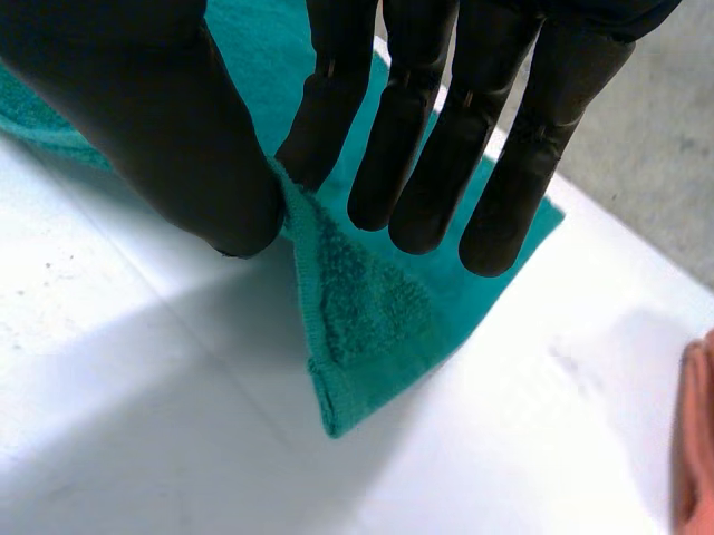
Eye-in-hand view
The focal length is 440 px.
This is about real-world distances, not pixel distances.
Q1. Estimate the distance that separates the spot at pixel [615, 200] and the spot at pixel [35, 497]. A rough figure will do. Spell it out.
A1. twenty-four inches

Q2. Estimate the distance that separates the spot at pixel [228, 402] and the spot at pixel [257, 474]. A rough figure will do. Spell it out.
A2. one inch

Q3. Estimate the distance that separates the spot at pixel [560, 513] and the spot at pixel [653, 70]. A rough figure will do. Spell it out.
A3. twenty inches

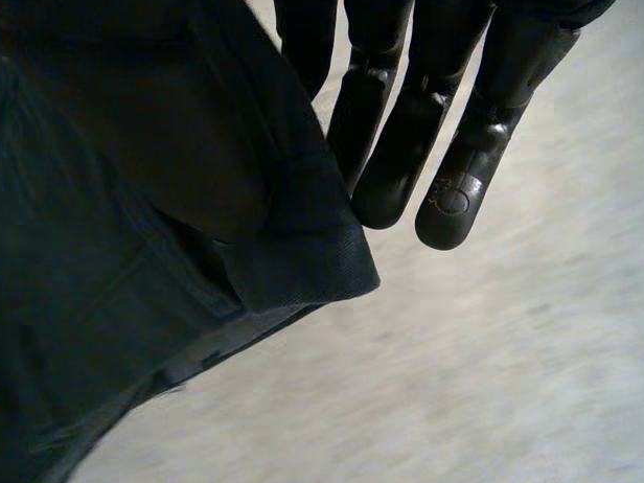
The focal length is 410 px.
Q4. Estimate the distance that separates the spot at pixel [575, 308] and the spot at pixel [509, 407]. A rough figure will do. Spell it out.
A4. eight inches

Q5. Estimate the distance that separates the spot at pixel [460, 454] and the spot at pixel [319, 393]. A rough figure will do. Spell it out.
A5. eight inches

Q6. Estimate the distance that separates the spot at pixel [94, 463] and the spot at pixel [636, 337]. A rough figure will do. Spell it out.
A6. thirty-one inches

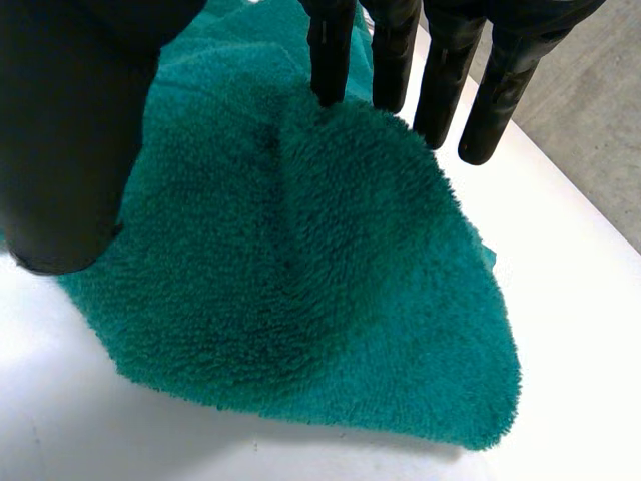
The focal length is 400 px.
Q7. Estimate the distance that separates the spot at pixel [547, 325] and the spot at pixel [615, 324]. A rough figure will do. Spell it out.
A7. five inches

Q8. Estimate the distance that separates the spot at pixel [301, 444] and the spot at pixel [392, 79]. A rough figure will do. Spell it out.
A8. six inches

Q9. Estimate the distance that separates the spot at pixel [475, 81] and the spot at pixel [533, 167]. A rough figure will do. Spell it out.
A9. ten inches

